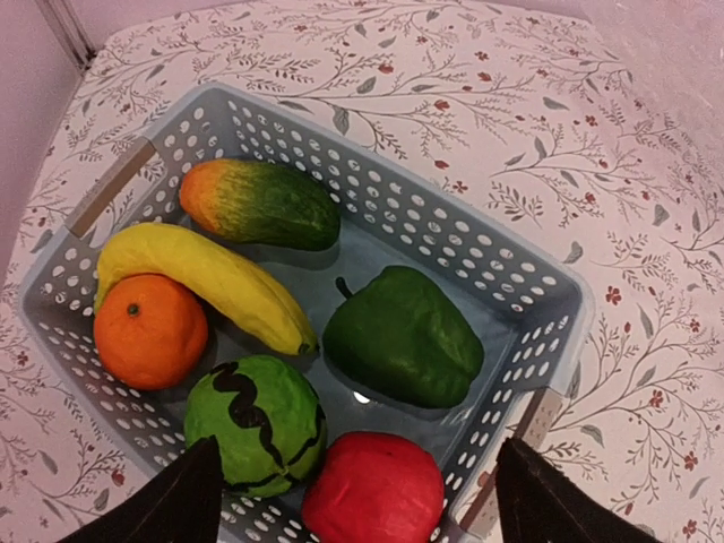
Sideways distance, fingertips to the orange @ (151, 330)? Reply in plain English.

I need to move sideways to line up with the orange @ (151, 330), and the move is 11.6cm to the left.

Sideways distance, fingertips to the mango @ (258, 204)? Reply in plain English.

I need to move sideways to line up with the mango @ (258, 204), and the move is 6.4cm to the left.

Sideways distance, fingertips to the green pepper @ (402, 335)? Reply in plain English.

I need to move sideways to line up with the green pepper @ (402, 335), and the move is 2.1cm to the right.

Sideways distance, fingertips to the light blue basket @ (453, 226)? Reply in plain English.

I need to move sideways to line up with the light blue basket @ (453, 226), and the move is 5.4cm to the right.

Sideways distance, fingertips to the red ball @ (373, 492)? Reply in plain English.

I need to move sideways to line up with the red ball @ (373, 492), and the move is 0.7cm to the right.

Sideways distance, fingertips to the striped green ball @ (255, 422)? Reply in plain English.

I need to move sideways to line up with the striped green ball @ (255, 422), and the move is 4.8cm to the left.

What distance is the banana @ (205, 277) from the robot's fingertips? Reply in plain English.

Right now, the banana @ (205, 277) is 14.6cm from the gripper tips.

